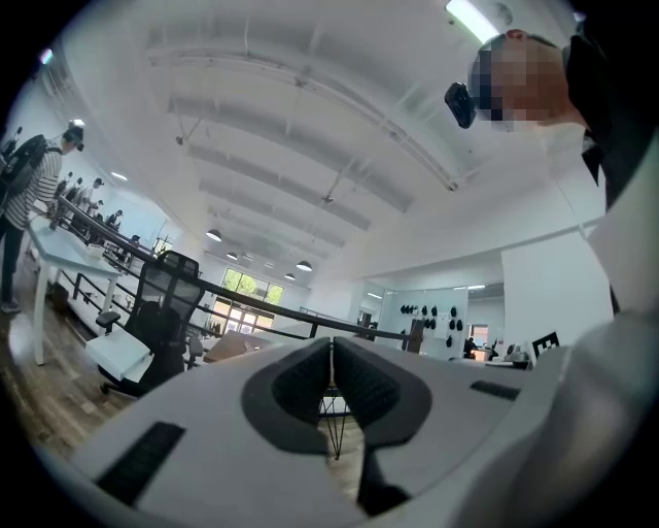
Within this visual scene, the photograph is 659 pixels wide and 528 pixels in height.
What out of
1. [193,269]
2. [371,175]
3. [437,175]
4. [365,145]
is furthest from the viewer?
[371,175]

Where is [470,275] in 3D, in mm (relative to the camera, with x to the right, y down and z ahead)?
(3257, 337, 2893)

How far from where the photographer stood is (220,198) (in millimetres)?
4379

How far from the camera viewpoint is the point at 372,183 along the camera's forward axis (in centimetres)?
295.8

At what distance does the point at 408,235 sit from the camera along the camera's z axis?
2.961 meters

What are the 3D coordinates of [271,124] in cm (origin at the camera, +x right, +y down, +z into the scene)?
(-108.7, -251.9, 218.3)

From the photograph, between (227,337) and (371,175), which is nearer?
(227,337)

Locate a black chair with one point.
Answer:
[163,304]

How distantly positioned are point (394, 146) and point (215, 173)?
15.790ft

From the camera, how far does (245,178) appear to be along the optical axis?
3.734 m

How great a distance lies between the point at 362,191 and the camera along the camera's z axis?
301.5 centimetres

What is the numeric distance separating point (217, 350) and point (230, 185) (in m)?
5.180

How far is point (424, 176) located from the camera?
7.897ft

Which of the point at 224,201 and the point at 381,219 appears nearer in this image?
the point at 381,219

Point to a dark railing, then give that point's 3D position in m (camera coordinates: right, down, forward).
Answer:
(270, 310), at (-0.557, 0.457, 1.341)

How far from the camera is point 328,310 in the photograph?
5.456m

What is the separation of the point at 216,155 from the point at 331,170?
3.164 m

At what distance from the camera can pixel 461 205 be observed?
6.430 ft

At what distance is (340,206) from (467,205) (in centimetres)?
303.9
